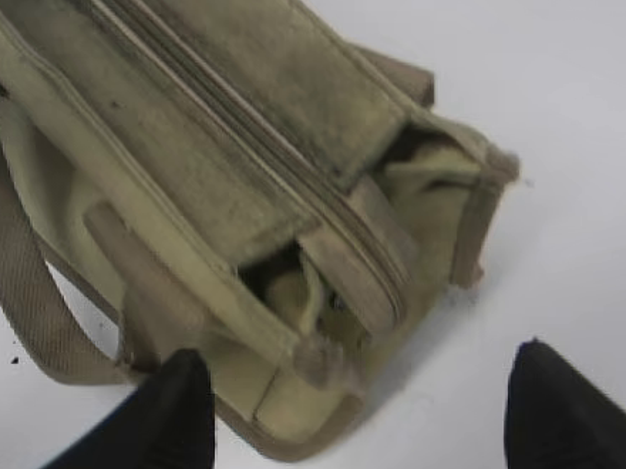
[request] L/R offset to the bag seen at (148,124) from the tips (m)? Tell me briefly.
[reply] Should be 0.062 metres left.
[request] What forward distance along the gripper's pointing direction separates the fingertips from the bag seen at (148,124) (m)? Tell me briefly.
[reply] 0.111 metres or so.
